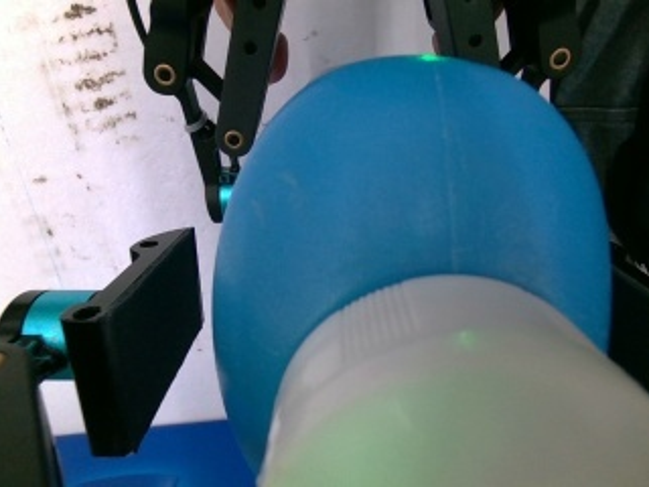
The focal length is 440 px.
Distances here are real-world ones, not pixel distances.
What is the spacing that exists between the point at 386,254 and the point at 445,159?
0.056ft

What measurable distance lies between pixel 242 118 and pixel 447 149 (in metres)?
0.060

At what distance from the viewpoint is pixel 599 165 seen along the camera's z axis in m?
0.350

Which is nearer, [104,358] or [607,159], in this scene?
[104,358]

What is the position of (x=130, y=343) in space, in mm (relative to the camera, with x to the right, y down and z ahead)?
(-33, 17, 75)

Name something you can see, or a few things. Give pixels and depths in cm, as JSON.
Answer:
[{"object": "bottle", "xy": [408, 203], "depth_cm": 6.8}]

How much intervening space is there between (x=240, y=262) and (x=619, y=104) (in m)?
0.362

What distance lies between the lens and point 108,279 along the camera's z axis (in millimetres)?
273

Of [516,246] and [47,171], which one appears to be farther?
[47,171]

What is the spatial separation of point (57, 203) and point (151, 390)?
0.726 ft

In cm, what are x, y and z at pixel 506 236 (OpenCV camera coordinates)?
(2.8, -0.1, 6.7)

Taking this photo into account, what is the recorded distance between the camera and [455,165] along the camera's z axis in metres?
0.067

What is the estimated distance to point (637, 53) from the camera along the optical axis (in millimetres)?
311

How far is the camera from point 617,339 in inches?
3.21

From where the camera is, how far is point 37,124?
24.4cm

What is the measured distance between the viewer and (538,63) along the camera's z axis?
109mm

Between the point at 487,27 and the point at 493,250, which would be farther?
the point at 487,27

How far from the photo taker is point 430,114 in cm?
6.9
